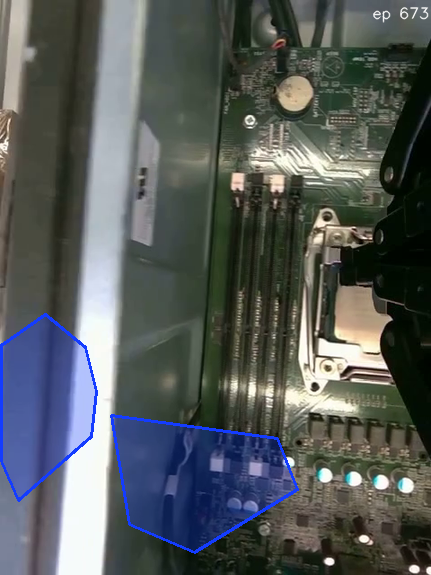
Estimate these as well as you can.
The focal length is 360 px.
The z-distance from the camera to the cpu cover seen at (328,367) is 191 mm.
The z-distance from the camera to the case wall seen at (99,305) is 55 mm.
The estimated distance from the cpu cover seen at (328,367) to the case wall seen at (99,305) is 161 mm.
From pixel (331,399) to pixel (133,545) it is 121 mm.
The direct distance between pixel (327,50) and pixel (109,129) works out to 196 mm.
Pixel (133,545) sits 120 mm from the camera.
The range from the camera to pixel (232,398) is 199 mm.
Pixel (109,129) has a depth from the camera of 55 mm.
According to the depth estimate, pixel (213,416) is 201 mm from the camera.
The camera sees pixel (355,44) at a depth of 210 mm.
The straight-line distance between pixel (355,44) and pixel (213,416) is 234 mm.
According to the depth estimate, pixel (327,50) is 199 mm from the camera.
